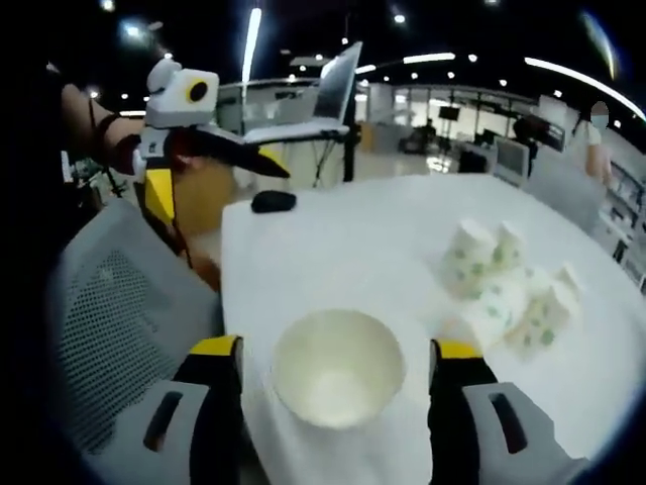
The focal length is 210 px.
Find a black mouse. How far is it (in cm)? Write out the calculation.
Pixel: (267, 201)
Opposite edges: (252, 201), (296, 201)
Size in pixels = 296 − 252 = 44 px
Real size ≈ 9.2 cm
Depth = focal length × real size / size in pixels = 210 × 9.2 / 44 = 43.9 cm
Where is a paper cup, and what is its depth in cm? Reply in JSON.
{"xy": [467, 257], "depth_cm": 20.6}
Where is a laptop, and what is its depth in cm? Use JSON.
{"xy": [333, 93], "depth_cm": 49.0}
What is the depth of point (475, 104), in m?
3.324
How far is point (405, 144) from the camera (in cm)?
436.2
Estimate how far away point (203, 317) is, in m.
0.195
